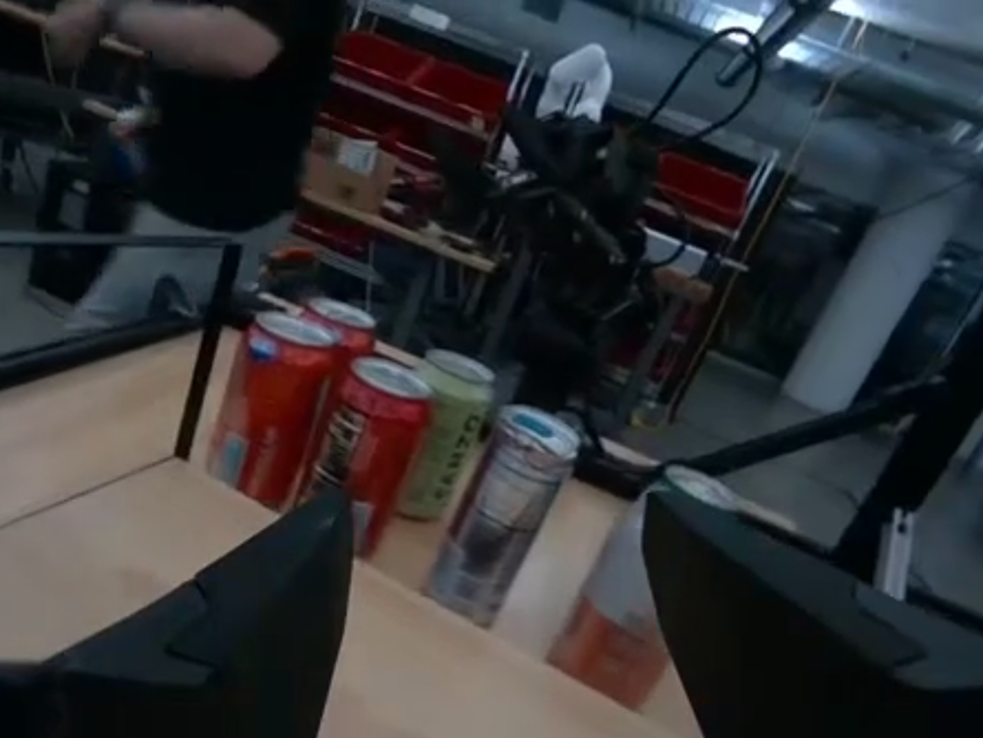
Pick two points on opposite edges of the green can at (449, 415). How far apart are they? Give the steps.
Actual size: about 12.7 cm
Endpoints: (436, 516), (458, 354)
Size in the image = sqrt((458 - 436)^2 + (516 - 354)^2) = 163 px
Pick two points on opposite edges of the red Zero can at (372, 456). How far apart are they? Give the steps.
Actual size: about 5.7 cm
Endpoints: (323, 438), (407, 470)
Size in the image = sqrt((407 - 323)^2 + (470 - 438)^2) = 90 px
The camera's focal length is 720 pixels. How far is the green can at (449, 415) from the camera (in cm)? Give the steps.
Depth = focal length * actual size / size in the image = 720 * 12.7 / 163 = 56.1 cm
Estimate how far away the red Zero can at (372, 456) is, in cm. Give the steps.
Depth = focal length * actual size / size in the image = 720 * 5.7 / 90 = 45.6 cm
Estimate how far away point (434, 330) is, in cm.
356.5
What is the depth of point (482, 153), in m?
0.685
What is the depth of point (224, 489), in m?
0.418
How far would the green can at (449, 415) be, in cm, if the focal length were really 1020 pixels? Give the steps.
Depth = focal length * actual size / size in the image = 1020 * 12.7 / 163 = 79.5 cm
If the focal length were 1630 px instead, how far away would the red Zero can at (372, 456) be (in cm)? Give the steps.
Depth = focal length * actual size / size in the image = 1630 * 5.7 / 90 = 103.2 cm
